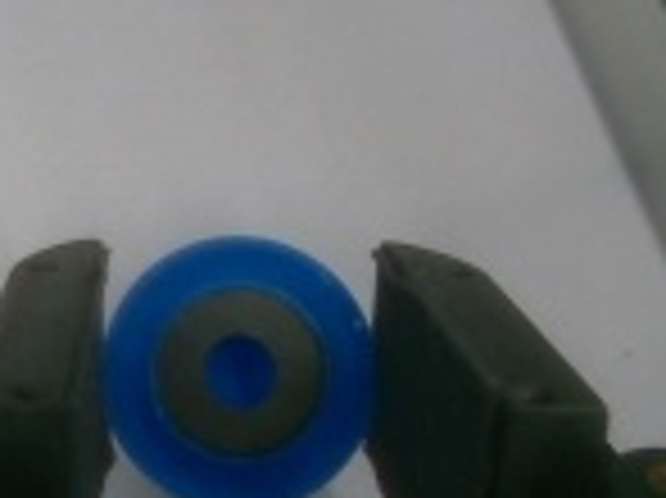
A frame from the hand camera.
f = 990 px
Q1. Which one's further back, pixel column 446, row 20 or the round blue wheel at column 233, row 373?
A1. pixel column 446, row 20

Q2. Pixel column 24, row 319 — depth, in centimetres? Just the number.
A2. 7.8

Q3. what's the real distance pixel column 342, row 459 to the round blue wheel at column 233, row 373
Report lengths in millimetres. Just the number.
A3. 12

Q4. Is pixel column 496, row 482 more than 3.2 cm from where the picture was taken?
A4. Yes.

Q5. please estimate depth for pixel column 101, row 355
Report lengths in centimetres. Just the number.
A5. 8.5

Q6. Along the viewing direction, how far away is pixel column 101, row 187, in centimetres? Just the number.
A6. 13.6

